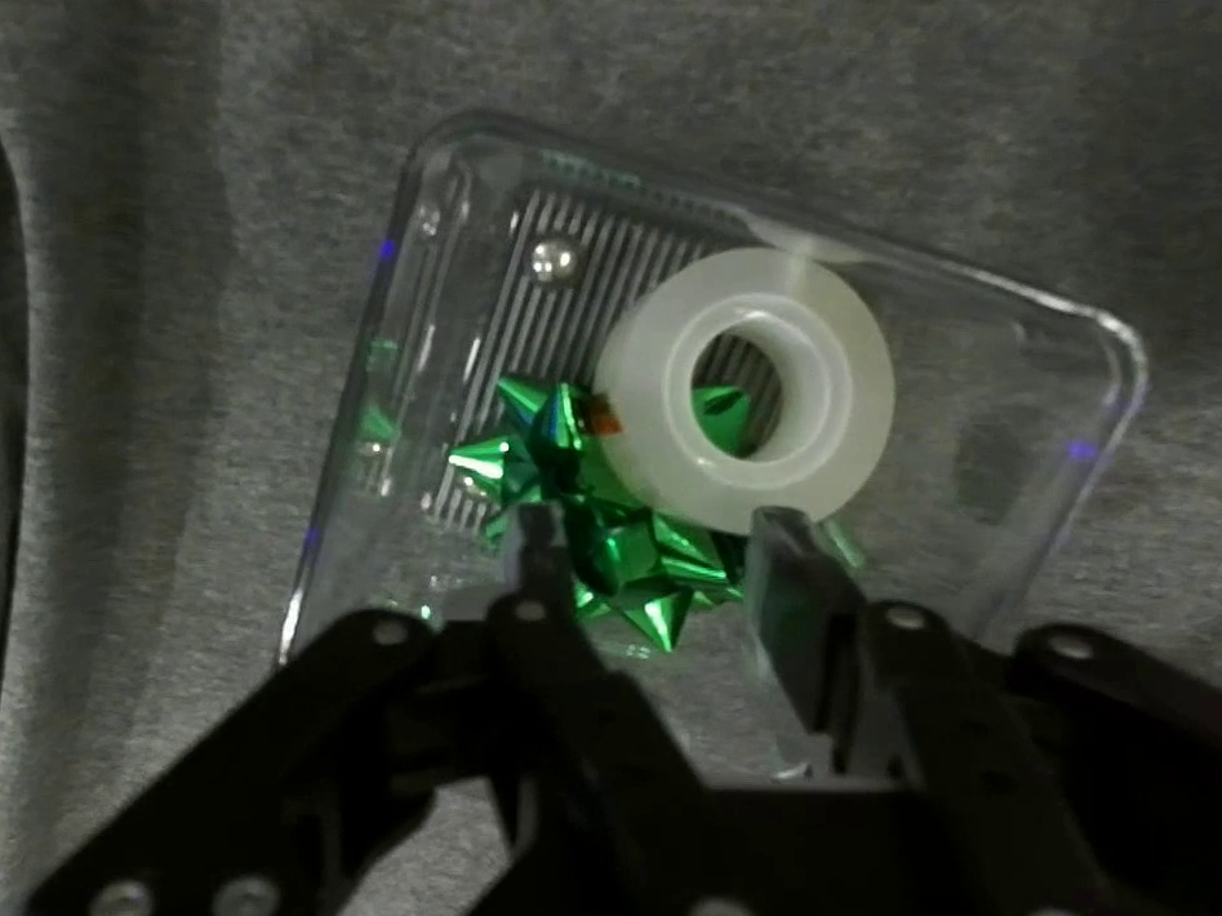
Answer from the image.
the white tape roll camera range = 7 in
the white tape roll breadth = 2 in
